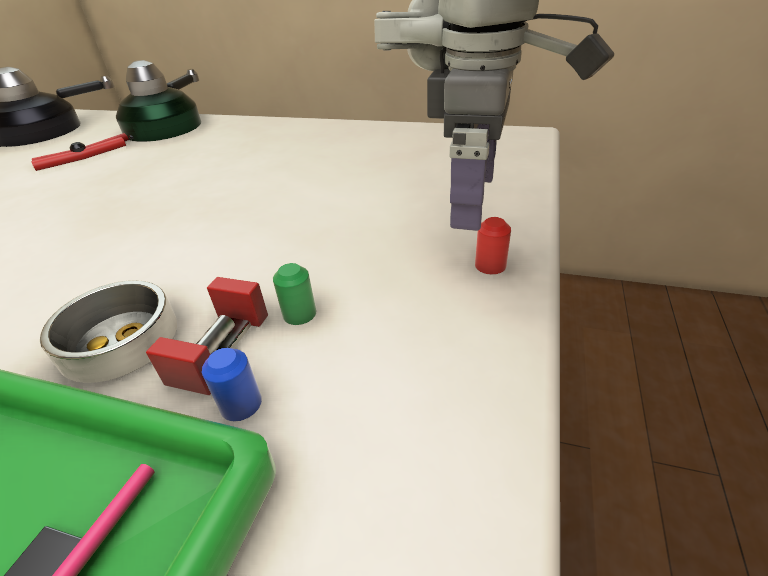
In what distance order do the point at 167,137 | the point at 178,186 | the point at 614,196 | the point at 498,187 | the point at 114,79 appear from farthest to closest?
the point at 114,79, the point at 614,196, the point at 167,137, the point at 178,186, the point at 498,187

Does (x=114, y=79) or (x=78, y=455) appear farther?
(x=114, y=79)

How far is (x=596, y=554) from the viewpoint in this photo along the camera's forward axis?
931 mm

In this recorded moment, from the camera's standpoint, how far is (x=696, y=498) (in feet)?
3.301

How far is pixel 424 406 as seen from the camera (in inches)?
14.87

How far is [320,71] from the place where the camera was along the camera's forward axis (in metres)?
1.466

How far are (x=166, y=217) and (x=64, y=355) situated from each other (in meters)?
0.315

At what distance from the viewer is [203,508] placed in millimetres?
309

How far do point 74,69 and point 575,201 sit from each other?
177.6 centimetres

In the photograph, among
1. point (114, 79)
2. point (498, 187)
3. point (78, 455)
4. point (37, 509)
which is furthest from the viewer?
point (114, 79)

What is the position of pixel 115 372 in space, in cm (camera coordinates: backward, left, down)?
(-41.8, 24.8, 7.8)

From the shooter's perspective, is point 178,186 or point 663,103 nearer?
point 178,186

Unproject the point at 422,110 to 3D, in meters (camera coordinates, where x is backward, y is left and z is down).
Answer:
(-1.449, -0.123, -0.569)

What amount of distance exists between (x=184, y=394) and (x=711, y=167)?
4.963ft

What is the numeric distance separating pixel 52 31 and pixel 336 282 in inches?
64.84

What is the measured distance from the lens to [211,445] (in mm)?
320

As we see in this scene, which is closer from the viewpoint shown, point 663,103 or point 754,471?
point 754,471

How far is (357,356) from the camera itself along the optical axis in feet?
1.400

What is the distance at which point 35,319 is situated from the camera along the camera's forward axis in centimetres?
50.0

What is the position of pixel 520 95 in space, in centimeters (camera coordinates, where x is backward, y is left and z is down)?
(-133.9, -40.4, -57.0)

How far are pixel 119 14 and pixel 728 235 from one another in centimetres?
213.0

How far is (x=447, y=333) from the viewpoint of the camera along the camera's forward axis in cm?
44.3

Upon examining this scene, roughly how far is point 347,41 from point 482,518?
1.425 m
